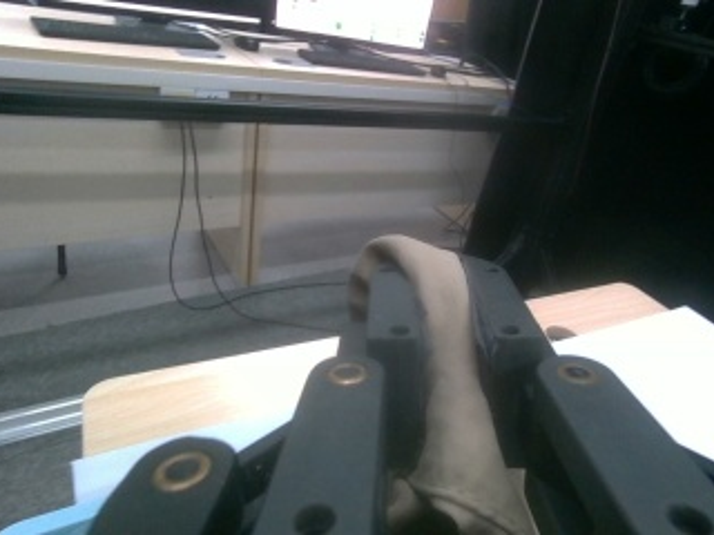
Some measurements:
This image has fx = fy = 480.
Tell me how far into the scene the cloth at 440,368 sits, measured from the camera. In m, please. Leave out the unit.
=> 0.085
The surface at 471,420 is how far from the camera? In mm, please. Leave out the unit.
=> 80
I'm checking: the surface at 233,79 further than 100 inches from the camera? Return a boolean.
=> False
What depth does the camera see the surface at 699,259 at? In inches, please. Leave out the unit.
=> 49.5
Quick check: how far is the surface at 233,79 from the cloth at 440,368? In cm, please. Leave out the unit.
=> 132.9
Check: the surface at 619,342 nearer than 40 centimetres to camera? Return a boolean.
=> False
